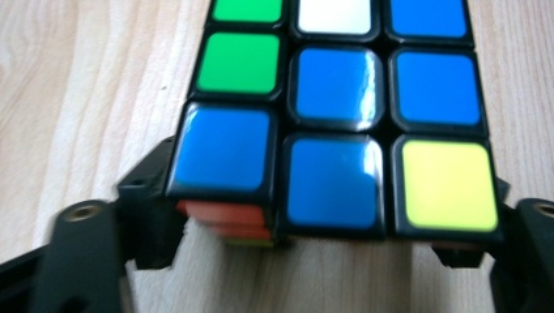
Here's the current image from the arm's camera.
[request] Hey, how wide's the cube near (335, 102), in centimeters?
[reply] Probably around 2.0cm.
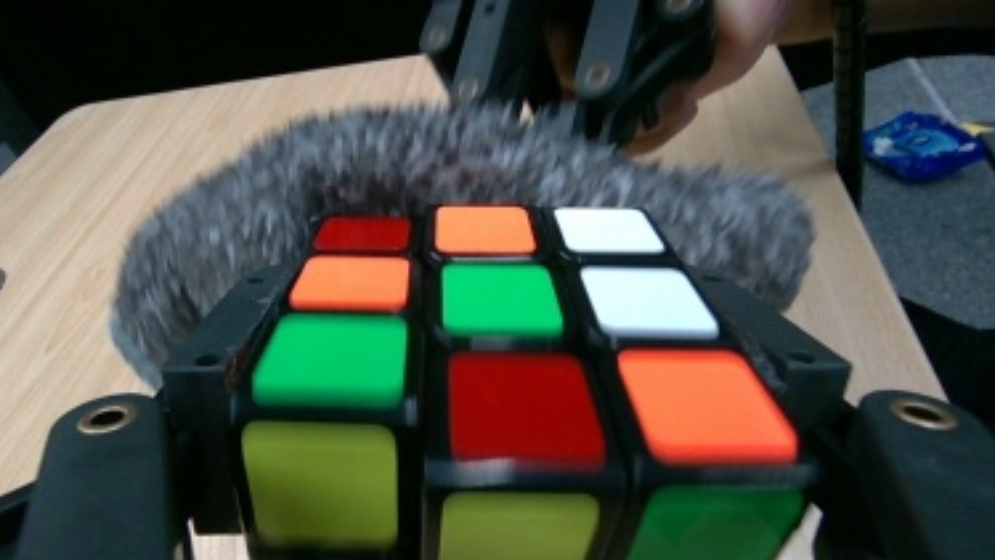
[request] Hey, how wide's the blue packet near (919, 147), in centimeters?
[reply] Probably around 16.7cm.
